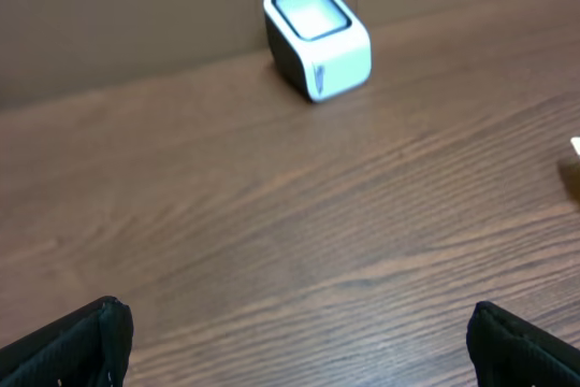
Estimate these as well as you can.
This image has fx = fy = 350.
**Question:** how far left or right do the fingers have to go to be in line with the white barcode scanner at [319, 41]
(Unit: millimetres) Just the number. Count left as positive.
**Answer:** -26

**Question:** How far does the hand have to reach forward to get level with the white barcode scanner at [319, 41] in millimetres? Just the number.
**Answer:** 341

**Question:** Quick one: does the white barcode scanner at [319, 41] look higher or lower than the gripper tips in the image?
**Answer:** higher

